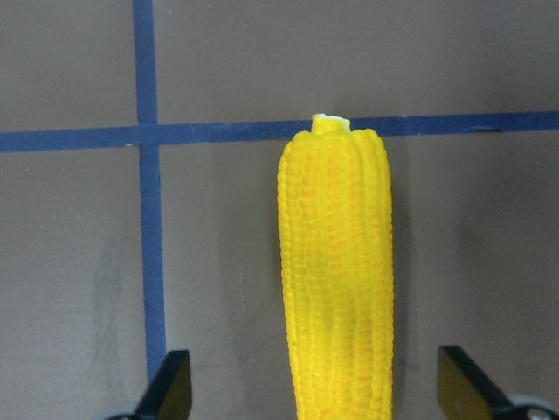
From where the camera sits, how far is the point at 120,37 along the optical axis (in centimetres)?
20.0

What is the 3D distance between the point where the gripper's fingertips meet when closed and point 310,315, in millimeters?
16

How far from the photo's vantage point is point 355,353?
6.43 inches

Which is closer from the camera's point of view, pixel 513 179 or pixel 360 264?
pixel 360 264

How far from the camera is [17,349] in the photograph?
202 mm

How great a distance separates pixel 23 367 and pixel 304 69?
20.6 centimetres

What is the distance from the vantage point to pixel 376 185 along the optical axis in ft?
0.542

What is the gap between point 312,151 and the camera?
16.3 centimetres

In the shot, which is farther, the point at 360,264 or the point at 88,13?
the point at 88,13

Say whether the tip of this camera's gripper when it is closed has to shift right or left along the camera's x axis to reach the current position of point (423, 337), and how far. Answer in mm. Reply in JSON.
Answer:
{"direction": "right", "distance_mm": 61}

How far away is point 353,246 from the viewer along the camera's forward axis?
0.161 metres

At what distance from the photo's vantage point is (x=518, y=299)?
8.28 inches

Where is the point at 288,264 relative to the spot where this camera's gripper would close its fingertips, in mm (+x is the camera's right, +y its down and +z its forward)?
(-9, -35, 11)

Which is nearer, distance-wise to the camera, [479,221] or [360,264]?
[360,264]

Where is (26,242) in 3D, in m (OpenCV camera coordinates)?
(-0.126, 0.016, 0.201)

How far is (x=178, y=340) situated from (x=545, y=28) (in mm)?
246

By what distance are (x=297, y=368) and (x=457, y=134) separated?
139 millimetres

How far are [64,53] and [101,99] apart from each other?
29mm

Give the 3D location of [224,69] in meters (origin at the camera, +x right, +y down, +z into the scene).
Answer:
(-0.028, -0.071, 0.202)

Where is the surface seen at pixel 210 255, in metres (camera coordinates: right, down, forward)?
(-0.035, 0.022, 0.204)

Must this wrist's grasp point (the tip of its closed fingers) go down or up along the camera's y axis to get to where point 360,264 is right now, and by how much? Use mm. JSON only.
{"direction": "up", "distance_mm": 37}

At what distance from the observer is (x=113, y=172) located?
0.202 meters

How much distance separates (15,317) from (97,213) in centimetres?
6.6

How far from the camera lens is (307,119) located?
20.5 cm

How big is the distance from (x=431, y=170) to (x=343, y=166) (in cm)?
7.0
